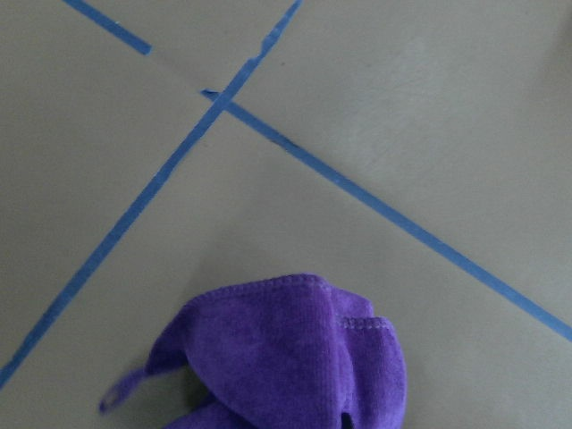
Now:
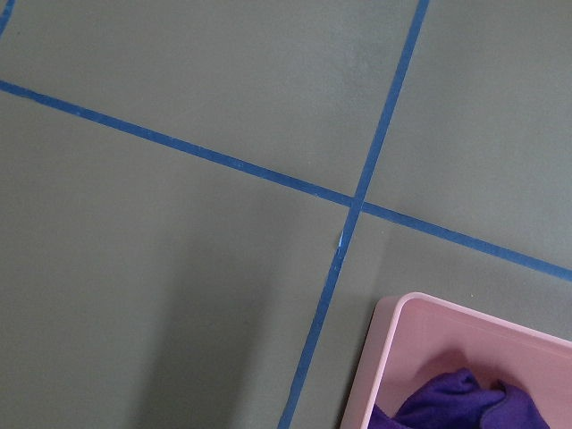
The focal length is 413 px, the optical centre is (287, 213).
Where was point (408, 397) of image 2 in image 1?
out of view
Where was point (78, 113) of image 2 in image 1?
[337, 180]
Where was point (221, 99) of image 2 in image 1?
[502, 211]
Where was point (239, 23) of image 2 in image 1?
[531, 131]
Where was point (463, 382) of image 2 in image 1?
out of view
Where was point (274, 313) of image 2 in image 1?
out of view
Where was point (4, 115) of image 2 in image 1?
[247, 158]
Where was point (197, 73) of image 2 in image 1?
[481, 174]
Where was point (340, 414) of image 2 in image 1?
out of view
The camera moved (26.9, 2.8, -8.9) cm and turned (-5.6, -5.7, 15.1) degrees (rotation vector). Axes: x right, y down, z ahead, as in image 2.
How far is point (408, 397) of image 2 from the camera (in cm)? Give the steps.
In image 1: out of view, so can't triangulate
Estimated depth ≈ 37.3 cm
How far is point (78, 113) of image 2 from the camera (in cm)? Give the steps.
In image 1: (337, 180)
Lens distortion: small
Corrected for the turn = (337, 180) rotated by (5.6, 5.7, -15.1) degrees = (364, 121)
Parallax in x = 364 − 78 = 286 px
Pixels from centre = 364 − 287 = 77 px
Depth = (focal length × move right − pixels from centre × move ahead) ÷ parallax = (413 × 26.9 − 77 × (-8.9)) ÷ 286 = (11109.7 − (-685.3)) ÷ 286 = 11795 ÷ 286 = 41.2 cm
